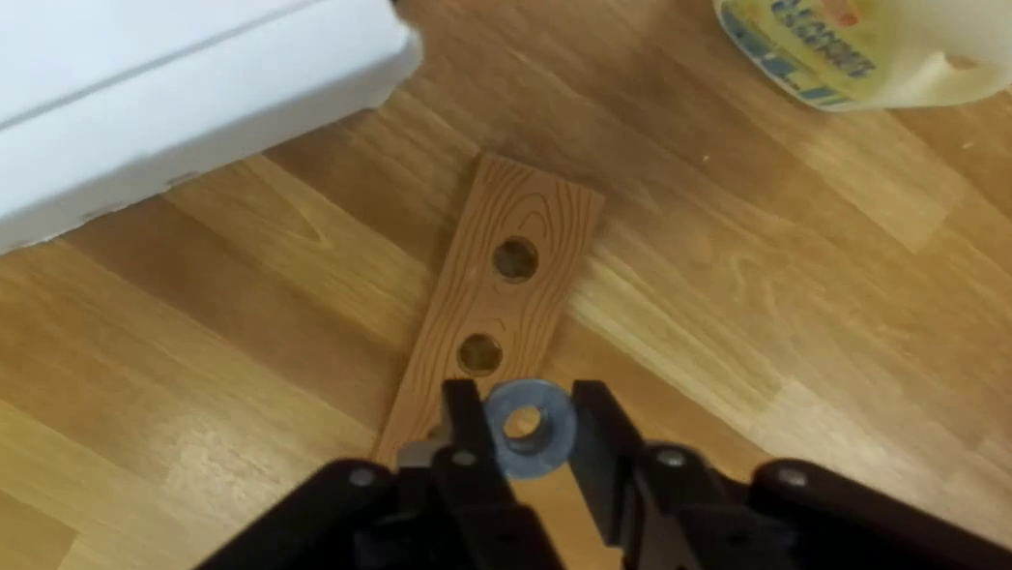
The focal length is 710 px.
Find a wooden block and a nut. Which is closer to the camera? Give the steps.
Wooden block: pixel (501, 304), depth: about 21.8 cm
Nut: pixel (526, 461), depth: about 17.1 cm
Depths: 17.1 < 21.8
Closer: nut
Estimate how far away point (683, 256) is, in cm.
22.6
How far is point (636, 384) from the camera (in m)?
0.235
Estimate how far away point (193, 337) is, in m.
0.218
